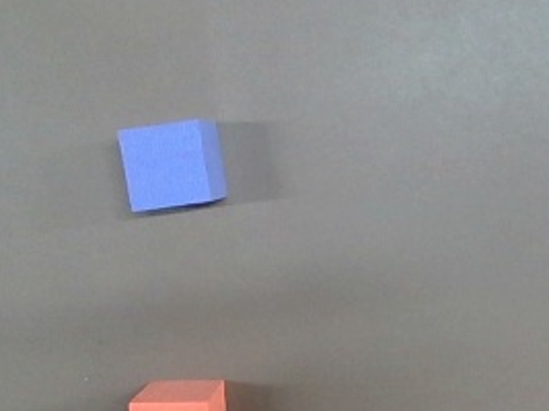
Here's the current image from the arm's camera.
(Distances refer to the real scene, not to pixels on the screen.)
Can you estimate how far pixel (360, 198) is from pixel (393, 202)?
approx. 2.7 cm

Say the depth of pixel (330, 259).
approx. 64.6 cm

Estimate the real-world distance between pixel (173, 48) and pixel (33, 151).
approx. 14.2 cm

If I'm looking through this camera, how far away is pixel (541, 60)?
approx. 60.6 cm

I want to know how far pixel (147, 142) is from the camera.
approx. 60.4 cm

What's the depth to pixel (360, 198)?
approx. 63.8 cm

